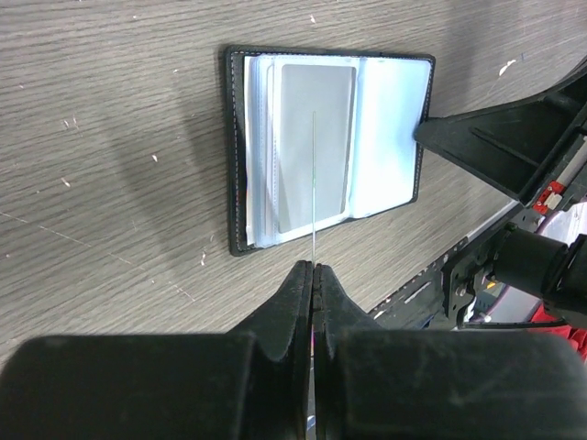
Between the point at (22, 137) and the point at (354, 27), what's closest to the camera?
the point at (22, 137)
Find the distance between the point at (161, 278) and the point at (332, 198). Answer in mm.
106 mm
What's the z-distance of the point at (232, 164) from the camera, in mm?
195 mm
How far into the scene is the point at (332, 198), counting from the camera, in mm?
238 mm
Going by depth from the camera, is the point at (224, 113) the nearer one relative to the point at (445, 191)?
yes
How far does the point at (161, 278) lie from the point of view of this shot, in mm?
191 mm
